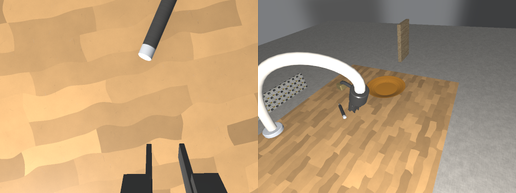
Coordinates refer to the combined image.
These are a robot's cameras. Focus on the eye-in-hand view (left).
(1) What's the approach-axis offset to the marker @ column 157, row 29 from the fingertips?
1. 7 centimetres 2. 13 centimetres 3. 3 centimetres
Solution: 2. 13 centimetres
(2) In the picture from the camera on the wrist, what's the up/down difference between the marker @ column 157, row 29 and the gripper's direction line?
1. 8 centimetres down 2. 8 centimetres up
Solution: 2. 8 centimetres up
